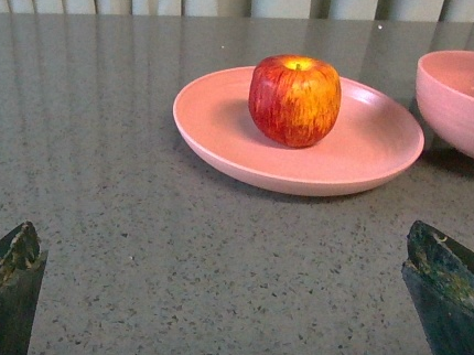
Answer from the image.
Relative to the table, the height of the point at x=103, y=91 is 0.000 m.
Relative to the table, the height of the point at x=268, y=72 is 0.063 m.
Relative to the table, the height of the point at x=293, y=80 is 0.064 m.
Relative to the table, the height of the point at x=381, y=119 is 0.017 m.
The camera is 0.184 m above the table.
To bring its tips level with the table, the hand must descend 0.116 m.
